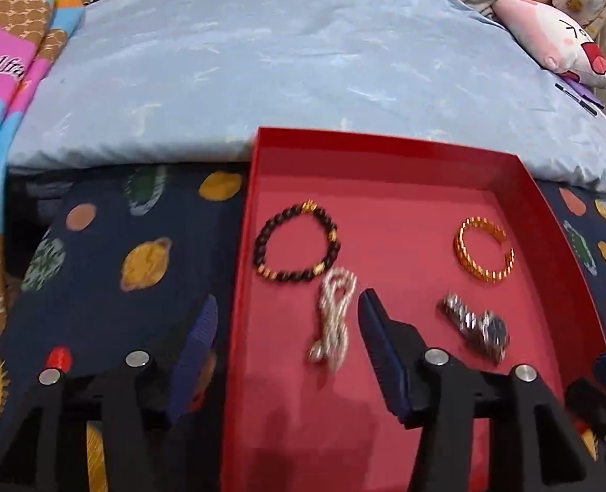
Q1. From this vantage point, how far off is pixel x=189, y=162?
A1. Looks like 259 mm.

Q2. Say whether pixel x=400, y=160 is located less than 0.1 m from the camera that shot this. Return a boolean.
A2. False

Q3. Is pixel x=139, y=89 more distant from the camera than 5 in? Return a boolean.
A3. True

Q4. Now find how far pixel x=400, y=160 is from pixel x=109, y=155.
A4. Just about 242 mm.

